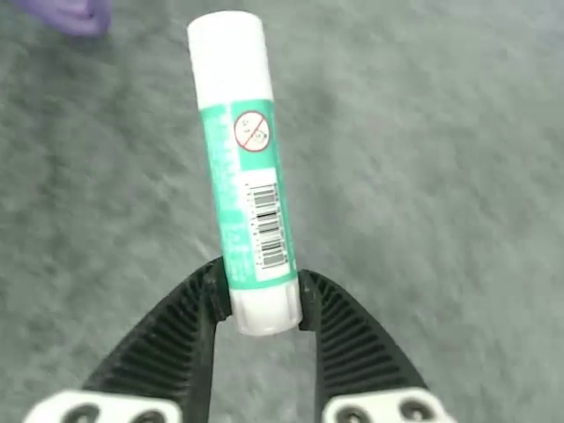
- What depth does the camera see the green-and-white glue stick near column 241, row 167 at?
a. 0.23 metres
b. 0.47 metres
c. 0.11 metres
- c. 0.11 metres
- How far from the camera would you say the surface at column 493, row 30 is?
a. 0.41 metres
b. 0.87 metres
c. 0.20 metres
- c. 0.20 metres
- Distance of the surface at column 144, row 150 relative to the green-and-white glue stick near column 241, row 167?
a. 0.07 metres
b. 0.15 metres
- a. 0.07 metres
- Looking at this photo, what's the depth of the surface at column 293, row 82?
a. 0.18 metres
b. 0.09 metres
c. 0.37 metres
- a. 0.18 metres
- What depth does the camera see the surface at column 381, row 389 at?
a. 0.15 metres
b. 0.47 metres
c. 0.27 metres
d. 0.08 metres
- d. 0.08 metres
